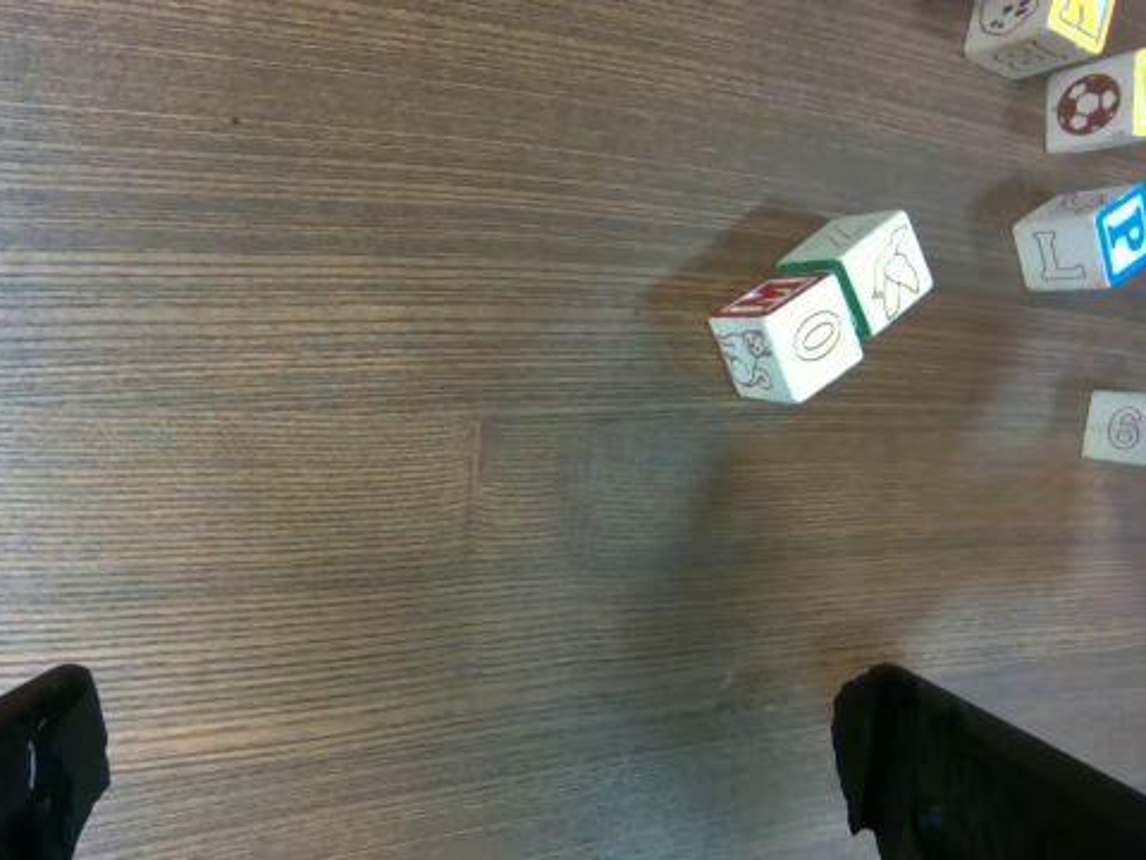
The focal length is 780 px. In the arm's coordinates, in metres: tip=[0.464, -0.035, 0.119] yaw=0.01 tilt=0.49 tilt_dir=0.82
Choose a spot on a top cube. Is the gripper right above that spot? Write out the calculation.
Top cube: at (1032, 37)
Going straight down, the gripper lands at: (318, 503)
Error right in the picture ~ 0.240 m
Error up in the picture ~ 0.152 m
Picture right, in the arm's axes = (cos(yaw), sin(yaw)) = (cos(0.01), sin(0.01)) = (1.000, 0.010)
Picture up, in the arm's axes = (-sin(yaw), cos(yaw)) = (-0.010, 1.000)
Move = error right * picture right + error up * picture up = 0.240 * (1.000, 0.010) + 0.152 * (-0.010, 1.000) = (0.238, 0.154) m
New position = tip + move = (0.464, -0.035) + (0.238, 0.154) = (0.702, 0.119) m
Distance to move = sqrt(0.238**2 + 0.154**2) = 0.283 m
Lined up (within 0.02 m)? 0.283 >= 0.02, so no
